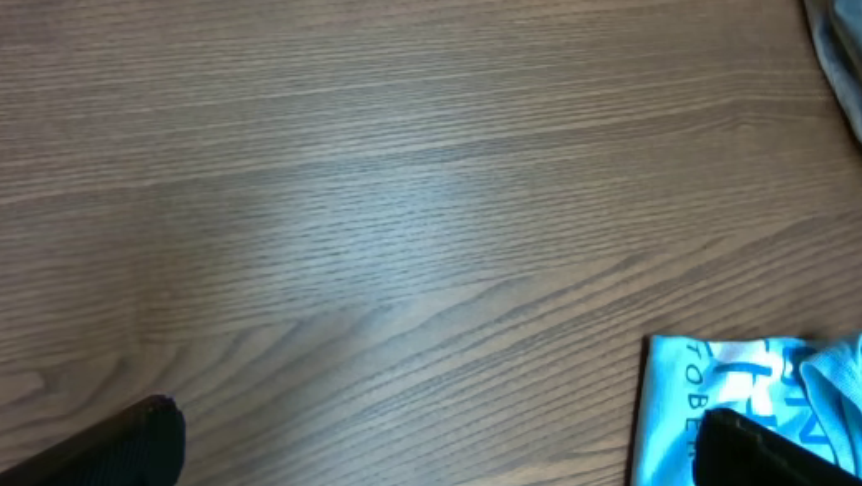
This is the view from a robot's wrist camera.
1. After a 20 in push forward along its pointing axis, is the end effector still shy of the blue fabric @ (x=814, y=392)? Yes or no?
No.
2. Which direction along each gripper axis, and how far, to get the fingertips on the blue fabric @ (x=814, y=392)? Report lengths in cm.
25.8 cm right, 18.7 cm down, 21.5 cm forward.
